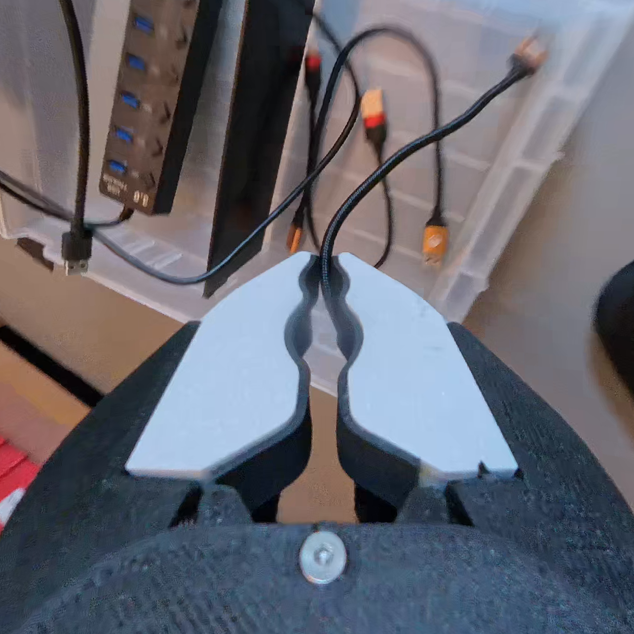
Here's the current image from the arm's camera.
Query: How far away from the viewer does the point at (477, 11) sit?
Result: approximately 19.7 cm
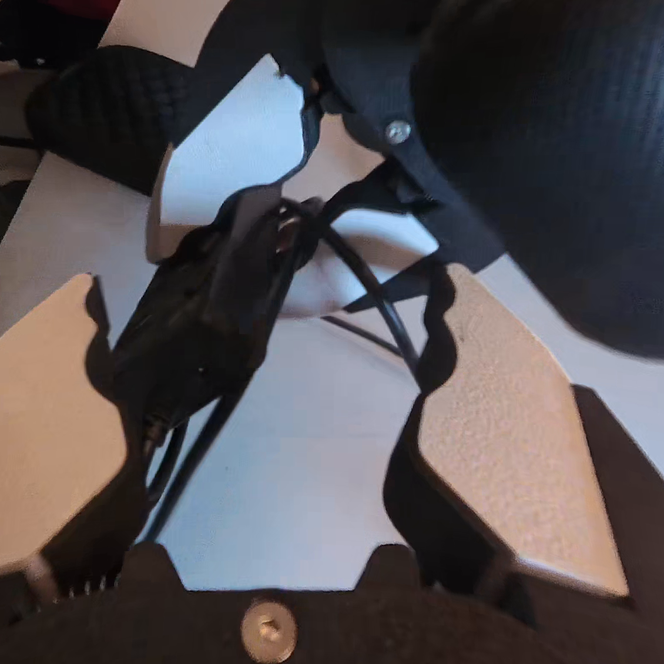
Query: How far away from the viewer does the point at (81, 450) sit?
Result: approximately 7.0 cm
